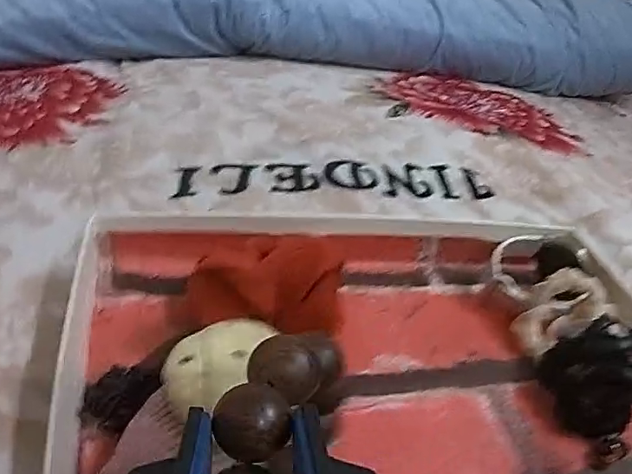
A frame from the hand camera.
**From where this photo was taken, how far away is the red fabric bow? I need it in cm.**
22.5

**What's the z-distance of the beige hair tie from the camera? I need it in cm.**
27.7

